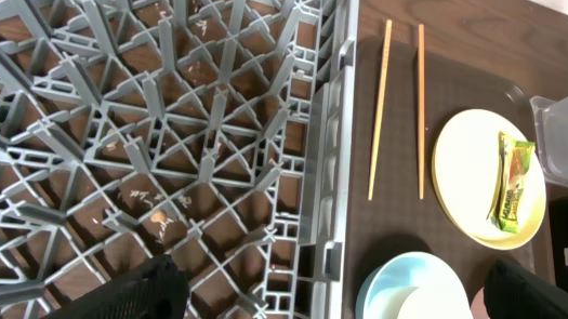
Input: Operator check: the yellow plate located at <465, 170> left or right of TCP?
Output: right
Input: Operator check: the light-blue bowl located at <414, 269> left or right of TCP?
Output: right
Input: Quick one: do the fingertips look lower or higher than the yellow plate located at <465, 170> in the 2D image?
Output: lower
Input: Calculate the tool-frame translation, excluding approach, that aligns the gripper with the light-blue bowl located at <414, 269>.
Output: 8.5 cm right, then 19.6 cm down
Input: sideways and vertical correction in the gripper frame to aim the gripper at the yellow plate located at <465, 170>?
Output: 17.5 cm right, then 15.5 cm down
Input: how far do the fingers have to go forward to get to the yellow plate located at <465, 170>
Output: approximately 33.4 cm
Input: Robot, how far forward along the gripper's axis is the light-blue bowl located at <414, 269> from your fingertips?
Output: approximately 19.9 cm
